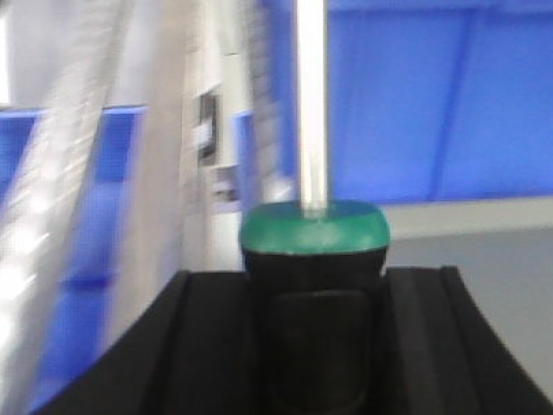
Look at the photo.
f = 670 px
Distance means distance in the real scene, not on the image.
Work out how far pixel (32, 208) is from pixel (151, 219).
=> approx. 9.3 cm
how far is pixel (486, 363) from pixel (199, 288) in real life
=> approx. 4.5 cm
camera distance: pixel (486, 363) less than pixel (151, 219)? (yes/no)
=> yes
Say the depth of pixel (32, 208).
=> approx. 46.0 cm
